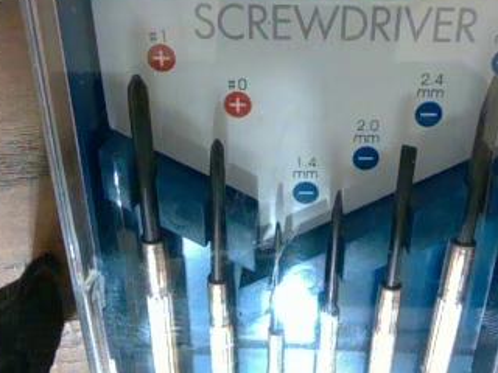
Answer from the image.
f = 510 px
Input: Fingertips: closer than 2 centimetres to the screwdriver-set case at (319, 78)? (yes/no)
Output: No
